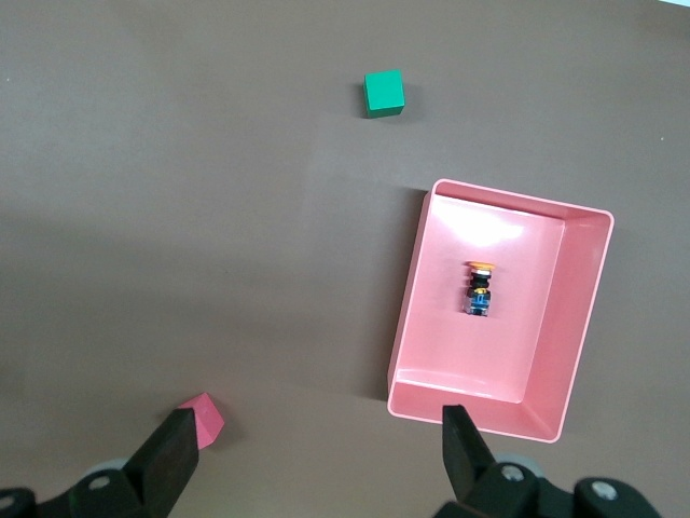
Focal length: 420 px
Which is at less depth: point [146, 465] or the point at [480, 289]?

Point [146, 465]

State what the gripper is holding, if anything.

Nothing between its open fingers

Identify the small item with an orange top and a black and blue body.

It is a small toy figure, similar to a toy brick minifigure.

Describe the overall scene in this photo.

A plain grey surface is seen from above, with a pink rectangular tray holding a small toy figure. A green block lies beyond the tray, and a pink block sits near the left gripper finger. Two black gripper fingers reach in from the bottom edge.

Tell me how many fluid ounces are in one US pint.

There are 16 US fluid ounces in one US pint.

